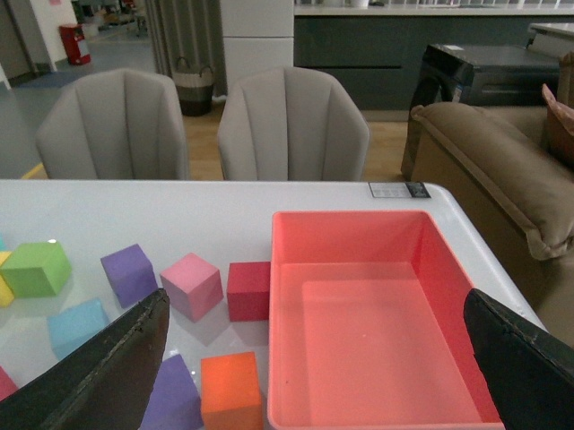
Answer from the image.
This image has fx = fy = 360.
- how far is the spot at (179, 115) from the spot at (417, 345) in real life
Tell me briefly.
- ~105.3cm
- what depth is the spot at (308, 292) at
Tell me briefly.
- Estimated at 57.1cm.
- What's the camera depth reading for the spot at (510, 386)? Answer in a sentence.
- I'd say 8.1cm.
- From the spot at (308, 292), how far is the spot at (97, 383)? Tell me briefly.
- 51.5cm or so.
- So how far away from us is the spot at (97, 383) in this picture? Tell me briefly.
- Close to 6.7cm.
